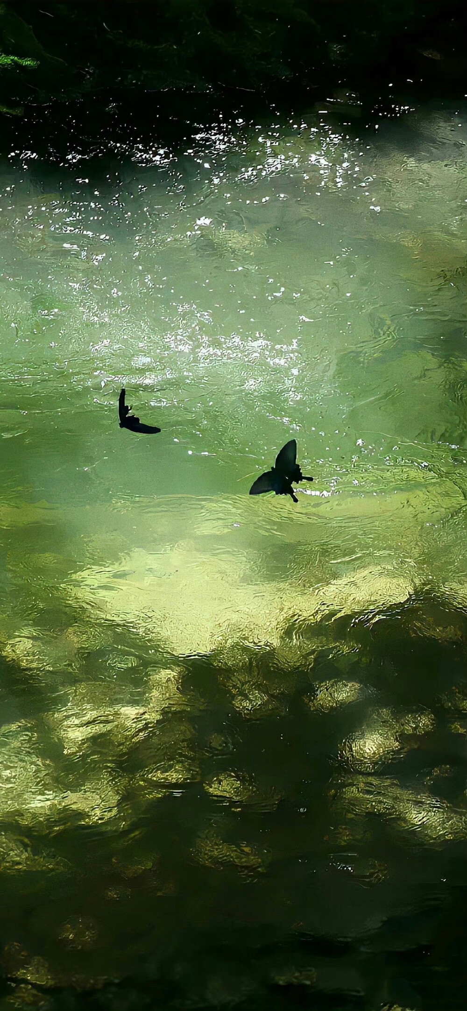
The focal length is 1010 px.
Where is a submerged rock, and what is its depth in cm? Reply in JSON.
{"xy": [383, 738], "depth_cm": 225.9}
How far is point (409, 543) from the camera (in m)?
2.354
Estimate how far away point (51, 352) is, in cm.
246.1
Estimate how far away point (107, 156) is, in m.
2.565
